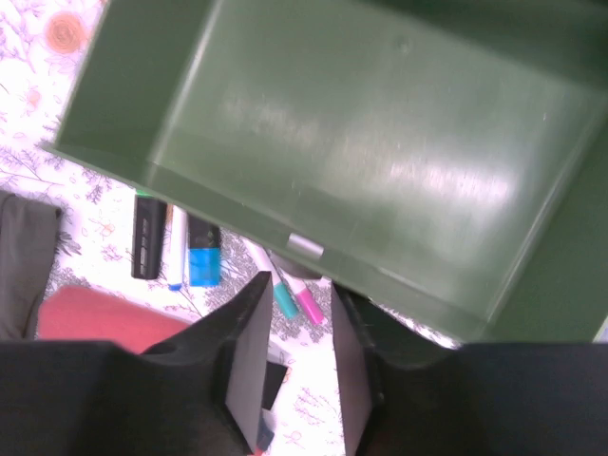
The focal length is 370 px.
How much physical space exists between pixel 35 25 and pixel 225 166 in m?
0.32

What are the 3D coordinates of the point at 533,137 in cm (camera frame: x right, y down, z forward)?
(9.9, -4.1, 16.0)

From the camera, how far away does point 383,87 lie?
0.17 metres

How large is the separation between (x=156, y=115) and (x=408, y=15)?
123 millimetres

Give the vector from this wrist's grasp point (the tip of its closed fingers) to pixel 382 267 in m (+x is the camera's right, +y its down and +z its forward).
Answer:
(0.036, -0.003, 0.017)

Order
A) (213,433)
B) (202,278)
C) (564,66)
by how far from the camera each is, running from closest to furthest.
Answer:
(213,433), (564,66), (202,278)

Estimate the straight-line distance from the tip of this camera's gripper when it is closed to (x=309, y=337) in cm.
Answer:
18.7

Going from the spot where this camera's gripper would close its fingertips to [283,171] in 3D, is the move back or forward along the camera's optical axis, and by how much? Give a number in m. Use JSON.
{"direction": "forward", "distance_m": 0.027}

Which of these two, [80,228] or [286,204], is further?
[80,228]

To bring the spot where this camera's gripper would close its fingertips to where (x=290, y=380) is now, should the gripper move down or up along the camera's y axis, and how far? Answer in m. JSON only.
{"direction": "down", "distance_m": 0.110}

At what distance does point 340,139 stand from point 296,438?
27.1 cm

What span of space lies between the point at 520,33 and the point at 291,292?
0.24m

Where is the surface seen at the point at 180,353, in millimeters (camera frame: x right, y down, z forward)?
(-23, 23, 69)

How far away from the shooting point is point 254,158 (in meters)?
0.18

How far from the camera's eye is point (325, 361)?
0.32 meters

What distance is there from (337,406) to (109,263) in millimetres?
241

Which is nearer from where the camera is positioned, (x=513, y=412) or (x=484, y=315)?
(x=513, y=412)

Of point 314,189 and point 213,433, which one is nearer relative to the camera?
point 213,433

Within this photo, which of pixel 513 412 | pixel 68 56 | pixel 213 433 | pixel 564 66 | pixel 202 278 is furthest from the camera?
pixel 68 56

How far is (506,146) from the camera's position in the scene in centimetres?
16.2

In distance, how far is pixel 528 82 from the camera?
161 mm

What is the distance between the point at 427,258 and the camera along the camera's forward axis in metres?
0.17

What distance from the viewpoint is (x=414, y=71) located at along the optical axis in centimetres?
16.7

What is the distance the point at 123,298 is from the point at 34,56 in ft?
0.79

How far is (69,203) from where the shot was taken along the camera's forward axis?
1.127 feet

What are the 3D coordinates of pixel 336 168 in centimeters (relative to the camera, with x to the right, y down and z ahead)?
(1.5, -2.9, 17.2)

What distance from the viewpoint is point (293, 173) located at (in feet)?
0.57
